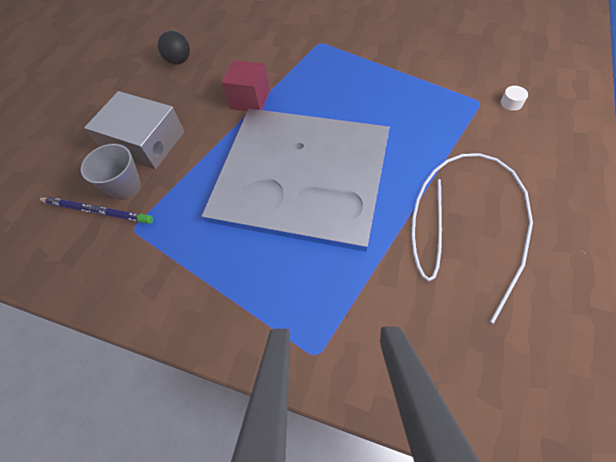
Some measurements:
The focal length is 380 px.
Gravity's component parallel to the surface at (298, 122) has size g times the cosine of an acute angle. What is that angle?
90 degrees.
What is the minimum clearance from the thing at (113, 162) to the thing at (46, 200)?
14 mm.
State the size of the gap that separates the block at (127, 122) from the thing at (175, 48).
93 mm.
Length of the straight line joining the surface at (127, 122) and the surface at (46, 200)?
124 mm.
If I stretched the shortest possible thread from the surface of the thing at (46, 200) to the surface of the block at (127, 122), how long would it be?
63 mm.
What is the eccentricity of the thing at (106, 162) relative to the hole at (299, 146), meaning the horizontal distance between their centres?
204 mm.
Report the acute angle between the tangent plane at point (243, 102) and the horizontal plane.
90 degrees.
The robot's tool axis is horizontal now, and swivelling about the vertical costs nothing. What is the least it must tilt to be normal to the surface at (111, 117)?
90 degrees.
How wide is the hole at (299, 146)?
10 mm.
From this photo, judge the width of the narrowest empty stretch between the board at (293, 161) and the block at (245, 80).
5 mm.
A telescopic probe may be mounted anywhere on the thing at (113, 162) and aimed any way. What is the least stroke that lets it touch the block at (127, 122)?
9 mm.
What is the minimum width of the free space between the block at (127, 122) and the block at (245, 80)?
65 mm.
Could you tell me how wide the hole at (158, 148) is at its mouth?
18 mm.
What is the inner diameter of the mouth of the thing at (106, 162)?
48 mm.
